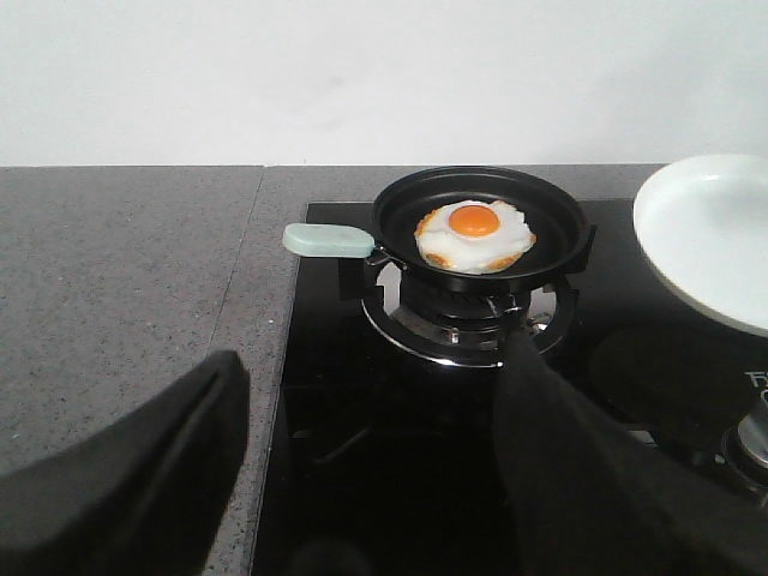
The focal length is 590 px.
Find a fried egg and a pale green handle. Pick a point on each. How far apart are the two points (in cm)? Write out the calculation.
Fried egg: pixel (471, 237), depth ≈ 45.2 cm
Pale green handle: pixel (324, 240), depth ≈ 37.7 cm
Difference across the image ≈ 10.5 cm
Depth difference = 45.2 - 37.7 = 7.5 cm
Total distance = sqrt(difference across the image^2 + depth difference^2) = sqrt(10.5^2 + 7.5^2) = 12.9 cm
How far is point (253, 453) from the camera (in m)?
0.379
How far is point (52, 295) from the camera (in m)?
0.510
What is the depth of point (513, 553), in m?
0.322
